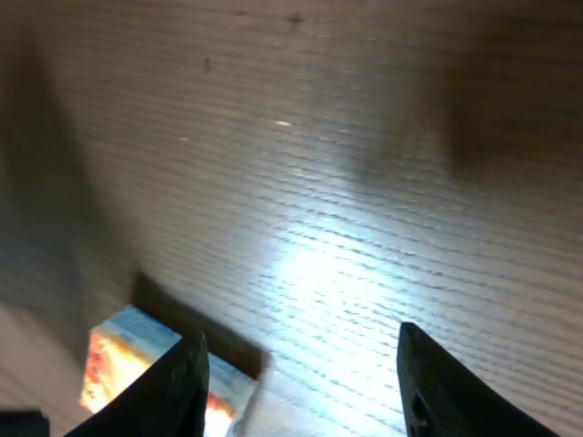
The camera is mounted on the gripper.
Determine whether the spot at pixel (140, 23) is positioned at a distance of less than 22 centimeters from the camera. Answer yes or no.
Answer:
yes
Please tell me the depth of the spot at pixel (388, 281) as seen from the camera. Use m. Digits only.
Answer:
0.147
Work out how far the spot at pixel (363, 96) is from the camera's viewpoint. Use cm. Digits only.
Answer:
13.3
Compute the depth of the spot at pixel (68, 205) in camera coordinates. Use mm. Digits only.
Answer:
196
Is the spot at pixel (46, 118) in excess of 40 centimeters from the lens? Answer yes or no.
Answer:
no
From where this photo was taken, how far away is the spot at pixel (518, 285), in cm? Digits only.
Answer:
13.1
